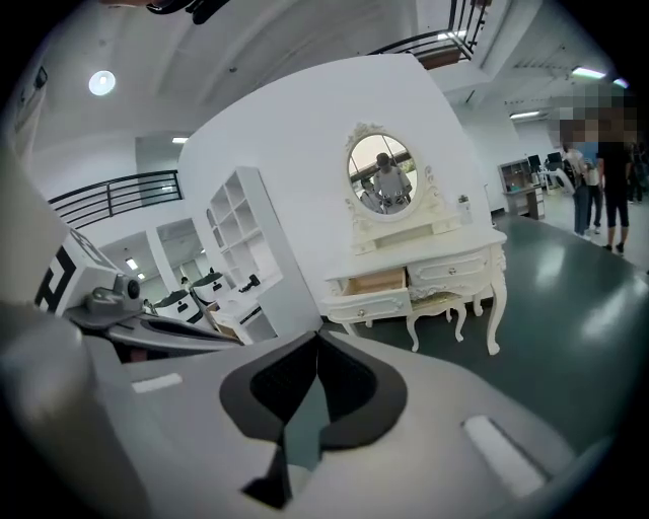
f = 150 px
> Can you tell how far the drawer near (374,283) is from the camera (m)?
0.86 m
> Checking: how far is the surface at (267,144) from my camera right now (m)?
1.23 m
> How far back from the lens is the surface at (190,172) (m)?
2.13 m
